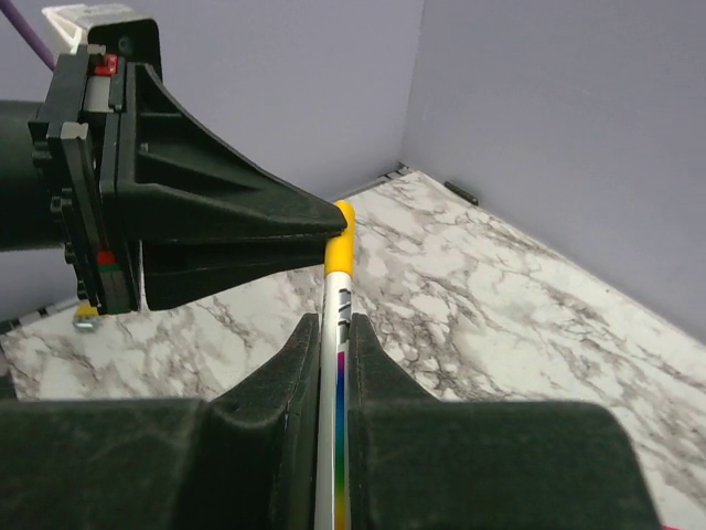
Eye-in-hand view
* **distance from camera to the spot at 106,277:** 15 cm.
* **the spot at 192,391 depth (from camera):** 47 cm.
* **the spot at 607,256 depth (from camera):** 65 cm.
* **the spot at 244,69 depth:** 56 cm.
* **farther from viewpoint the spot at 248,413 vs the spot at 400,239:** The spot at 400,239.
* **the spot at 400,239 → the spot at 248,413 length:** 63 cm.
